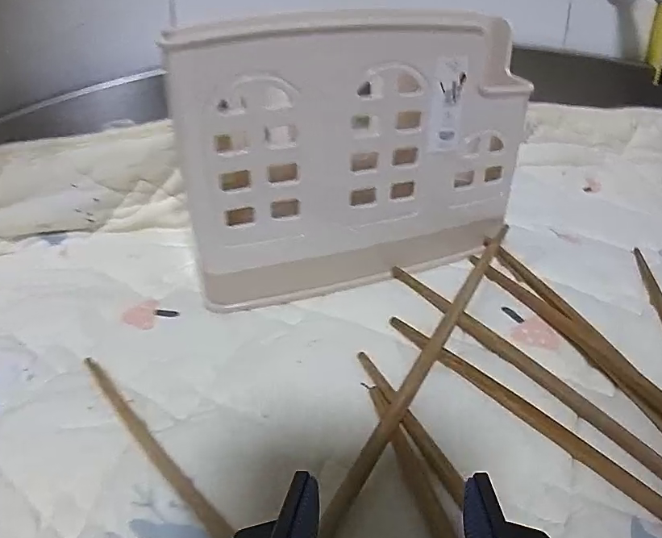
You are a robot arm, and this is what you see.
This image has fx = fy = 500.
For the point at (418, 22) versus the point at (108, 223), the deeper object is the point at (108, 223).
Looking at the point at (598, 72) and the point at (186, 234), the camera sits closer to the point at (186, 234).
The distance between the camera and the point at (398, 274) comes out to 27.8 cm.
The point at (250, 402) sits 20.9 cm from the camera.
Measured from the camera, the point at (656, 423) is 18.2 cm away.
